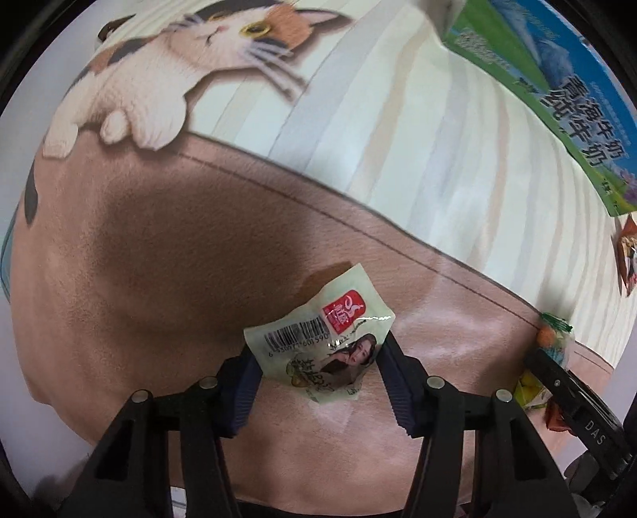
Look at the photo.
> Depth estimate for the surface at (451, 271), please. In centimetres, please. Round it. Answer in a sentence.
The surface at (451, 271) lies at roughly 11 cm from the camera.
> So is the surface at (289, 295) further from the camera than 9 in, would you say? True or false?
false
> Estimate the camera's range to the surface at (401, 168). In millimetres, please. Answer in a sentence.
Seen from the camera, the surface at (401, 168) lies at a depth of 100 mm.
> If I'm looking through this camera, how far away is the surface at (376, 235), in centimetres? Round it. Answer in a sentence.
Measured from the camera, the surface at (376, 235) is 11 cm away.
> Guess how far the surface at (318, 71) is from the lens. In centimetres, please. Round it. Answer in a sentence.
The surface at (318, 71) is at a depth of 9 cm.
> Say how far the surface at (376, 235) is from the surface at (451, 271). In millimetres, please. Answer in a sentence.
Measured in 3D, the distance from the surface at (376, 235) to the surface at (451, 271) is 43 mm.
